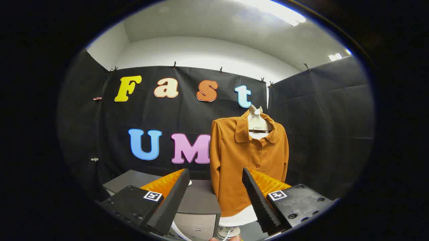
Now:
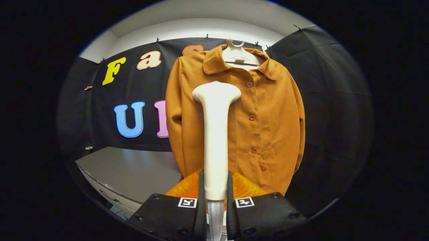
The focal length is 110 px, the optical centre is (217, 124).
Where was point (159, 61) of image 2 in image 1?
[177, 92]
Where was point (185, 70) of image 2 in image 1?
[223, 137]
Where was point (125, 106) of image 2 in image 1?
[141, 131]
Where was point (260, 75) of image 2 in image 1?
[266, 141]
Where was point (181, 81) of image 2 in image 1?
[221, 145]
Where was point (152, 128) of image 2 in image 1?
[167, 154]
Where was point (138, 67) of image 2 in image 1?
[156, 93]
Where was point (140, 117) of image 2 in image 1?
[157, 144]
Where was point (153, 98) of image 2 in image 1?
[171, 129]
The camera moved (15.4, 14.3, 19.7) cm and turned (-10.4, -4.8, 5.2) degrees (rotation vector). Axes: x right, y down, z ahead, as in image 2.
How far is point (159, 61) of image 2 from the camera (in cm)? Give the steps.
Match in image 1: (177, 92)
Lens distortion: too large to triangulate
Depth ≈ 67.5 cm
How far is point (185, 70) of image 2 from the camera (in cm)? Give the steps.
Match in image 1: (223, 137)
Lens distortion: too large to triangulate
Depth ≈ 25.9 cm
